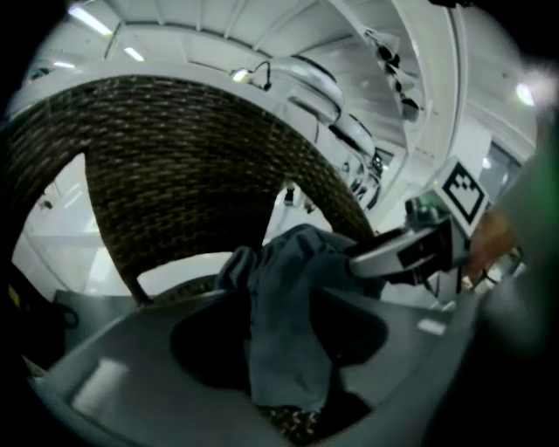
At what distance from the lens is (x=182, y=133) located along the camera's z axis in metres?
0.114

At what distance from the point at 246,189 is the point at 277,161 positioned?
0.067 metres

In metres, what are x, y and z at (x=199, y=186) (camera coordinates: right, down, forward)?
(-0.106, -0.050, 0.155)

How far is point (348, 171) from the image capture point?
45.8cm

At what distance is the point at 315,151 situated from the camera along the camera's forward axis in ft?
0.709

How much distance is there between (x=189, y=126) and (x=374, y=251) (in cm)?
24.8

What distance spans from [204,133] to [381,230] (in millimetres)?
4069

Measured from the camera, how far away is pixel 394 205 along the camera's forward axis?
2783 millimetres

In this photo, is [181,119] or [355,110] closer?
[181,119]

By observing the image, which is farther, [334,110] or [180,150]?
[334,110]

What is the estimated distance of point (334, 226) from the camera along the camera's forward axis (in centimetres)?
25.2

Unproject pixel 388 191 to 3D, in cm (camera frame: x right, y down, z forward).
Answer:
(292.8, -86.8, 289.0)

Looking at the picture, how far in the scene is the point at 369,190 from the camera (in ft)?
2.084

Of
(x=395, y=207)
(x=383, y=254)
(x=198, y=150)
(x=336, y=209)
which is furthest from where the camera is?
(x=395, y=207)

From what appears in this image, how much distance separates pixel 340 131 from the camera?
485 millimetres

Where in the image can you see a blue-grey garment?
(284, 323)

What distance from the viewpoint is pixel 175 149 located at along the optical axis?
117 millimetres

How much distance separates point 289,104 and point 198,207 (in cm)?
29.3

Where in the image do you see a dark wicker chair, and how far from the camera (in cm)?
[192, 166], 13.9 cm
